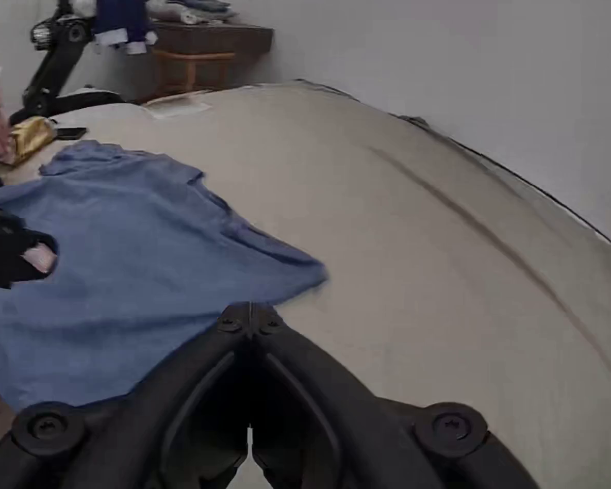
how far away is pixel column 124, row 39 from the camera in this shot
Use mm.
It's about 798mm away.

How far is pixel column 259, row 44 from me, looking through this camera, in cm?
It's 133.7cm away.

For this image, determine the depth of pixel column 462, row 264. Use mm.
About 537mm.

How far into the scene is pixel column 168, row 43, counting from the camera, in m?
The depth is 1.049m.

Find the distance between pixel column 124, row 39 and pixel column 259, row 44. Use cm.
They're about 77.9cm apart.

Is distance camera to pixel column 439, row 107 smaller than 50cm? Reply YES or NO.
NO

